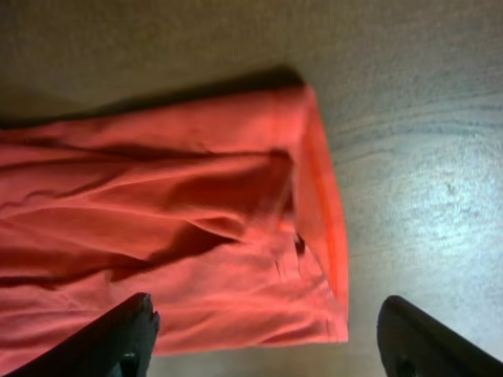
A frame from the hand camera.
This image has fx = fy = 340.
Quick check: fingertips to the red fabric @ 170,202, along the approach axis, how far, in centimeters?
Around 11.5 cm.
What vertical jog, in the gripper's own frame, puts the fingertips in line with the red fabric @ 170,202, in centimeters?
Down: 2.5 cm.
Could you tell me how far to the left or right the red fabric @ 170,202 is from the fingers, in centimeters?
Left: 6.0 cm.
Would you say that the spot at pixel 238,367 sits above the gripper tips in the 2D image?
No.
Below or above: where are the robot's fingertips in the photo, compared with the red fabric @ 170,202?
Below.
